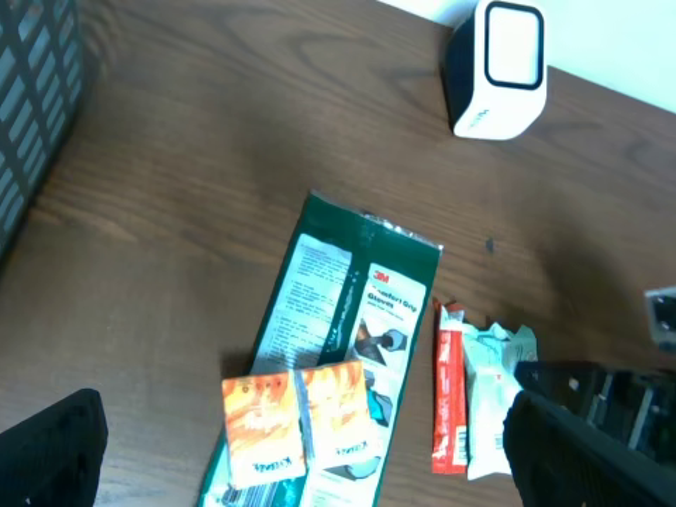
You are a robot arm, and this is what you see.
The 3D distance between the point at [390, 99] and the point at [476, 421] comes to 33 centimeters.
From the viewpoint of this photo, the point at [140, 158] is 39 centimeters away.
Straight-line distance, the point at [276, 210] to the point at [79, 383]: 22 centimeters.
